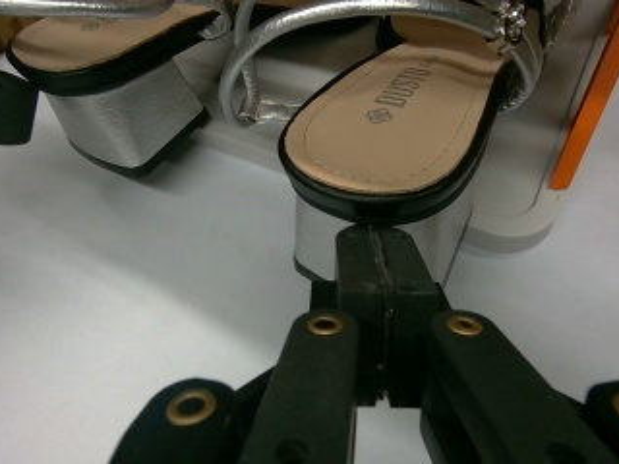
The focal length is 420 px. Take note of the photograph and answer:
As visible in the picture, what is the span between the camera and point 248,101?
208 millimetres

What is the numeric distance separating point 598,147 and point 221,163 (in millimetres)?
179

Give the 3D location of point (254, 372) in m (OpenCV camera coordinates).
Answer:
(-0.020, 0.052, 0.157)

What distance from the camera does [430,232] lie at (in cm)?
9.8

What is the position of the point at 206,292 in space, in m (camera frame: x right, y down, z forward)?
(-0.043, 0.025, 0.178)

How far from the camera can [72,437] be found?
0.511 ft

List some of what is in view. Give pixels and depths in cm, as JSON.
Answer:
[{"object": "tan insole", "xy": [389, 120], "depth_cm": 9.9}]

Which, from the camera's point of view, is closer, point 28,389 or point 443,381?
point 443,381

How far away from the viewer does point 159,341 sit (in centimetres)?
17.0

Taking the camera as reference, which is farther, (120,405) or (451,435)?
(120,405)

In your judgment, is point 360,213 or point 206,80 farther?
point 206,80

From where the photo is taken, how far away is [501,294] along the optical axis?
15.6cm

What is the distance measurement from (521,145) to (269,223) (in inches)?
4.59

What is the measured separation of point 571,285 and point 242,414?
14.4cm

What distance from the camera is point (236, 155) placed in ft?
0.702

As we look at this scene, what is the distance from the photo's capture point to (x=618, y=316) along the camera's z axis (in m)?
0.144

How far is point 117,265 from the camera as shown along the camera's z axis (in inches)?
7.59
